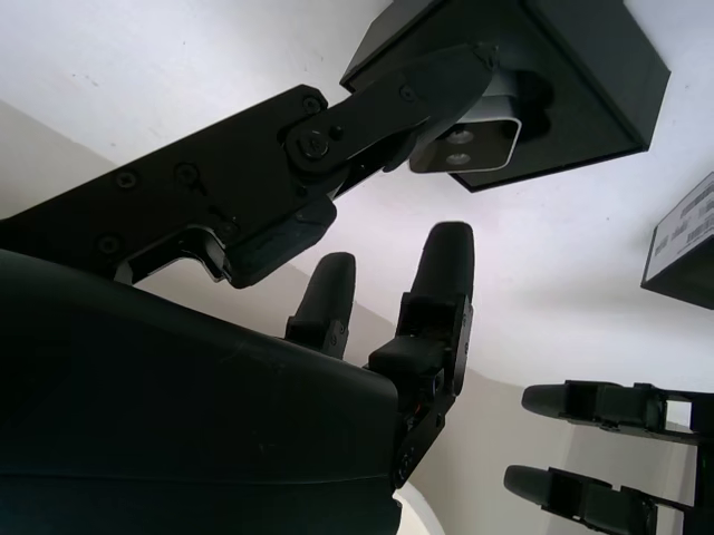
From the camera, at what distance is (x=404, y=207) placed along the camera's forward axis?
1.166 feet

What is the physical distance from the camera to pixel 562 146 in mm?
162

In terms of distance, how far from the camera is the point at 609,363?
0.51 meters

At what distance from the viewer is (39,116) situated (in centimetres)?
51.8

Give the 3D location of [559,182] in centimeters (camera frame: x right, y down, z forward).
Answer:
(10.9, -4.9, 24.7)

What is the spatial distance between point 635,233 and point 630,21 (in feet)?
0.49

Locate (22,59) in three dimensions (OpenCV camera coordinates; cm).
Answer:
(-30.5, -18.6, 38.7)

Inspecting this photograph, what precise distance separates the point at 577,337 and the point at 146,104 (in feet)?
1.56

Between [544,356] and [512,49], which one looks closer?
[512,49]

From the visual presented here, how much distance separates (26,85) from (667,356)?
0.69 meters

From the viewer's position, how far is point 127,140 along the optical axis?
476mm

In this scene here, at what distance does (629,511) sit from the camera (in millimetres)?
206

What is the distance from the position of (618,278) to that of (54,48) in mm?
466

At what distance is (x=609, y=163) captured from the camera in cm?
21.7

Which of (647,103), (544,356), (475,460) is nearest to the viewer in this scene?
(647,103)

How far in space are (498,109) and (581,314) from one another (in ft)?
1.06

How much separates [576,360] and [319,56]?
491mm

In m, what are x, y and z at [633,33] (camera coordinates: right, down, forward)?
(0.090, -0.079, 0.146)

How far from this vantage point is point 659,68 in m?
0.15

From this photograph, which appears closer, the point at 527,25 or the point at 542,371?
the point at 527,25

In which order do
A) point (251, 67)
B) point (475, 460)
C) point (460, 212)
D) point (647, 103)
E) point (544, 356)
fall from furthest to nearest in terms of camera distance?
point (475, 460), point (544, 356), point (460, 212), point (251, 67), point (647, 103)

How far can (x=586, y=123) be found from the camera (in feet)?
0.48

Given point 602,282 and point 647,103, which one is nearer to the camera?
point 647,103
